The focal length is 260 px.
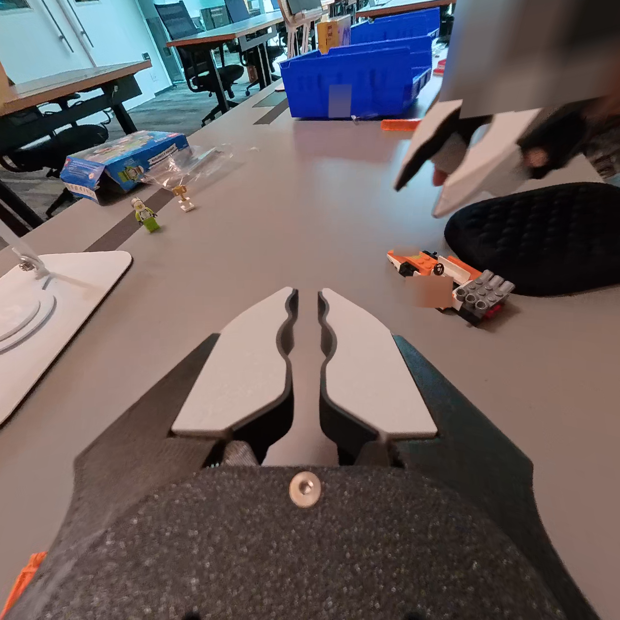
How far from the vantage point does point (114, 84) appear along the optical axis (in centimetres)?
149.8

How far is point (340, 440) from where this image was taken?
0.07 meters

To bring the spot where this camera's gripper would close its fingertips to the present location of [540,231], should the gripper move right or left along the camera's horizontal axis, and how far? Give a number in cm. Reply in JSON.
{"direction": "right", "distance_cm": 20.7}

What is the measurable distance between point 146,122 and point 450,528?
518.6 centimetres

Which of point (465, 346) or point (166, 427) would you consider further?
point (465, 346)

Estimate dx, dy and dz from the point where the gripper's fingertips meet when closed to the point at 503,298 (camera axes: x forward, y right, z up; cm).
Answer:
(5.6, 14.9, 0.0)

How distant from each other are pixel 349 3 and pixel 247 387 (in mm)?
7652

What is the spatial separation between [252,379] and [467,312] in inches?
7.38

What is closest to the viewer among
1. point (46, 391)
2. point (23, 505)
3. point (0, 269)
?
point (23, 505)

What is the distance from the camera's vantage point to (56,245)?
1.202 feet

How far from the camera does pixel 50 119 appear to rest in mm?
1289

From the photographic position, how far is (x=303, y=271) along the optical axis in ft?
0.88

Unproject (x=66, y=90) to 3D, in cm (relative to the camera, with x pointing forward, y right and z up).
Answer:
(126.2, -118.3, 106.6)

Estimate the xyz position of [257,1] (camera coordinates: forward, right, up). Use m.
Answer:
(4.338, -0.870, 5.140)

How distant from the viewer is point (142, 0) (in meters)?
4.27

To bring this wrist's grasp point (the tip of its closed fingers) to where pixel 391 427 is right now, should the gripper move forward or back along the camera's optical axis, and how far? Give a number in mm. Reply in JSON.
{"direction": "back", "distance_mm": 79}

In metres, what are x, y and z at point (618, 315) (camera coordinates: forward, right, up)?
(0.193, 0.229, -0.004)

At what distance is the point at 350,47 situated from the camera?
2.102 ft

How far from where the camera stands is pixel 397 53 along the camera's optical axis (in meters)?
0.47

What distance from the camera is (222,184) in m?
0.43

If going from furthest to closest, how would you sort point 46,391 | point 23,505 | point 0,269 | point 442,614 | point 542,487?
point 0,269 > point 46,391 > point 23,505 > point 542,487 > point 442,614

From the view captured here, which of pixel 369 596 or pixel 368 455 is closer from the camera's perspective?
pixel 369 596

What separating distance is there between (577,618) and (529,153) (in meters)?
0.22

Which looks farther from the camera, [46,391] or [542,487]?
[46,391]

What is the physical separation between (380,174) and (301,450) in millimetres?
381

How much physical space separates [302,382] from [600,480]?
170mm

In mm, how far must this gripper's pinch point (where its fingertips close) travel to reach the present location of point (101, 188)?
546
